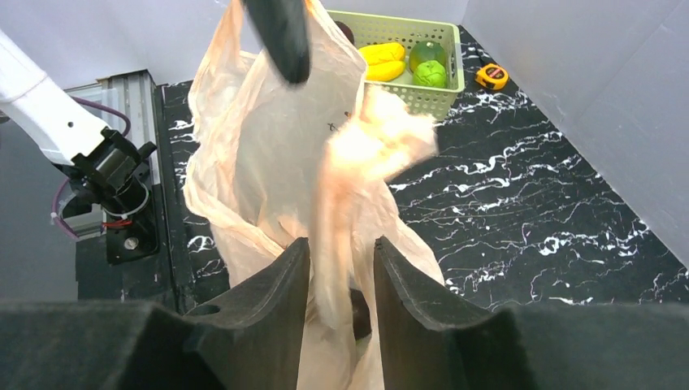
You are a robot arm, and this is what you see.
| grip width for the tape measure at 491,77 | 6.2cm. |
